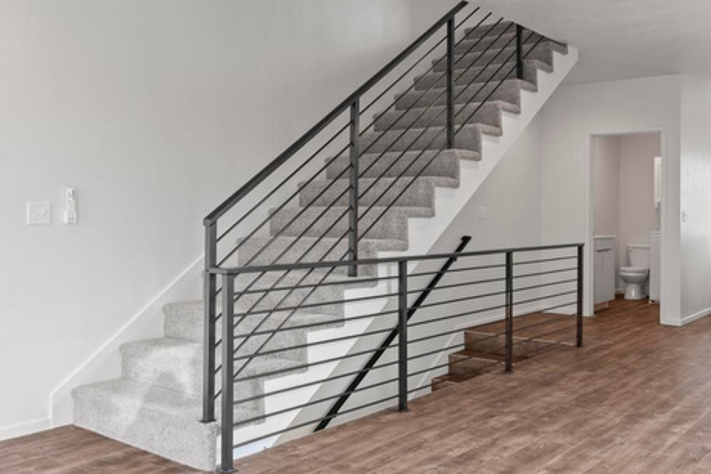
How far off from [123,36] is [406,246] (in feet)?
6.70

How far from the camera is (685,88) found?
7467 millimetres

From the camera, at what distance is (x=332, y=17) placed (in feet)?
19.0

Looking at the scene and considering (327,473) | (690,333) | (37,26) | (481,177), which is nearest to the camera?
(327,473)

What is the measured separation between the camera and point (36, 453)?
12.5ft

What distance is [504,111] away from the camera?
18.2ft

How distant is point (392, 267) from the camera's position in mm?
4893

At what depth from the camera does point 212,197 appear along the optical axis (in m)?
4.99

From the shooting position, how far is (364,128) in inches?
233

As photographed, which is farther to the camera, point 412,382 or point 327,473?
point 412,382

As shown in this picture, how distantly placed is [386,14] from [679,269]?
3969 mm

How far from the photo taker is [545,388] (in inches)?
190

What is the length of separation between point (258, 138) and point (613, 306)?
5.35 m

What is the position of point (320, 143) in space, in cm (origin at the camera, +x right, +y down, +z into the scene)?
(-24, -71, 573)

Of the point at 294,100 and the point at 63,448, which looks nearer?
the point at 63,448

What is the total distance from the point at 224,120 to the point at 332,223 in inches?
38.0

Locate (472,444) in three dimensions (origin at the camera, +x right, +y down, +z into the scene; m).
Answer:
(0.60, 1.03, 3.71)

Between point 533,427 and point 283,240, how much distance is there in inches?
82.3

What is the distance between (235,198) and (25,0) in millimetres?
1538

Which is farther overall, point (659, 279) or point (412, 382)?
point (659, 279)

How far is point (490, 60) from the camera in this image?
6.44 m

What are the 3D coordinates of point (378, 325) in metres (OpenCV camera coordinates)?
(0.16, 0.54, 4.55)

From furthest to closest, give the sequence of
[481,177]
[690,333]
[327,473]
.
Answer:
[690,333], [481,177], [327,473]
